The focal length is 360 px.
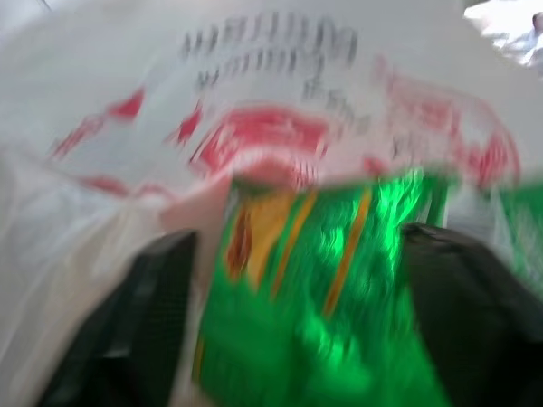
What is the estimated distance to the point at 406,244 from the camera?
9.6 centimetres

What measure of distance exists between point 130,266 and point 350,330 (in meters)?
0.072

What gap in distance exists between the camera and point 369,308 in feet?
0.380

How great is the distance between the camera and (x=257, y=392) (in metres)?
0.117

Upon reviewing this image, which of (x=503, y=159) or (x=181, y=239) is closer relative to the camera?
(x=181, y=239)

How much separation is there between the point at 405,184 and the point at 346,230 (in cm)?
2.9

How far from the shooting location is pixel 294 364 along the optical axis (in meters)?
0.115

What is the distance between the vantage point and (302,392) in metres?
0.112

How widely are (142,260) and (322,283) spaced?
0.218 feet

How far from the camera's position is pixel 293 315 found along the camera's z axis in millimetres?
123

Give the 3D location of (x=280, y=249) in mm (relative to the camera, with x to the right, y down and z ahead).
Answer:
(3, 17, 134)

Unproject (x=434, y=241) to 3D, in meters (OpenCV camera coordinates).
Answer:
(0.039, 0.009, 0.084)

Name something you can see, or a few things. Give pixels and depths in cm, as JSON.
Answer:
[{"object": "green packet", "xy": [321, 281], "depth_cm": 12.4}]

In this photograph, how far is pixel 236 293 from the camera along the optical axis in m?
0.133

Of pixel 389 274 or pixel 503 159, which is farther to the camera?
pixel 503 159

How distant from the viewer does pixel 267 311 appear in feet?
0.411

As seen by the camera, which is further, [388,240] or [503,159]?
[503,159]
